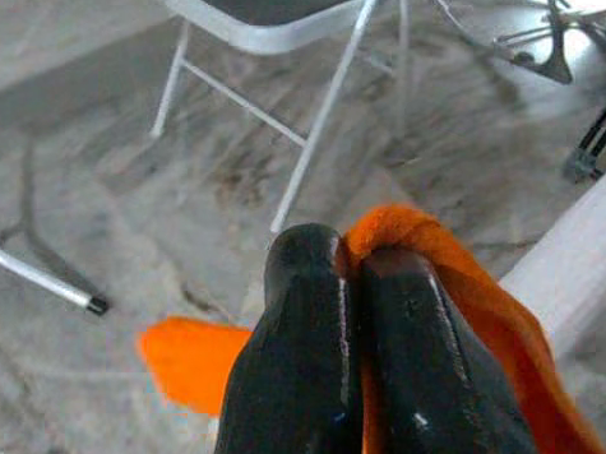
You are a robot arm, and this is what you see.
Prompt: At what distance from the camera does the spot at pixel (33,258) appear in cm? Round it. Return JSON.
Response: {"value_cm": 95}

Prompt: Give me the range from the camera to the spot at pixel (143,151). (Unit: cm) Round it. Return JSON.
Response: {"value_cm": 114}

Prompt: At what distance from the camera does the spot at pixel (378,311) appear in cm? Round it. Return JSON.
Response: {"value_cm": 7}

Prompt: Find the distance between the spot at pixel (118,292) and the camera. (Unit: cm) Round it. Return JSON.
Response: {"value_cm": 91}

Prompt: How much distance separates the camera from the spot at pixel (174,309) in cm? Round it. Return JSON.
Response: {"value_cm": 89}

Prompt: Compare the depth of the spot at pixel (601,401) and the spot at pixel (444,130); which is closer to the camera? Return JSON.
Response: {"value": "spot at pixel (601,401)"}

